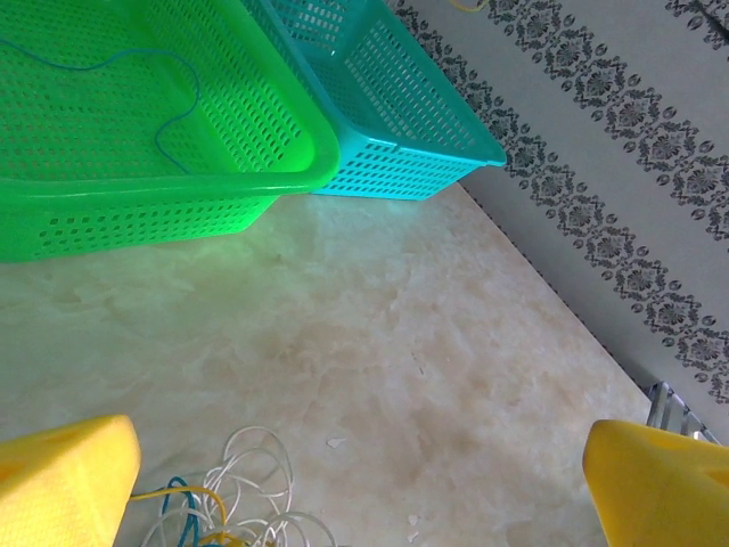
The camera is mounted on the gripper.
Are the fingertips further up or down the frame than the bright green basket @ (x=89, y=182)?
down

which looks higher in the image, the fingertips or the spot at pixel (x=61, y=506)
the fingertips

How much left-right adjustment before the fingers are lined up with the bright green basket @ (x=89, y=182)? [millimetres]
121 left

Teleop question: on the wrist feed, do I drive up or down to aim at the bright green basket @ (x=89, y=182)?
up

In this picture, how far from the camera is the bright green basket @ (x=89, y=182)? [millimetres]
198

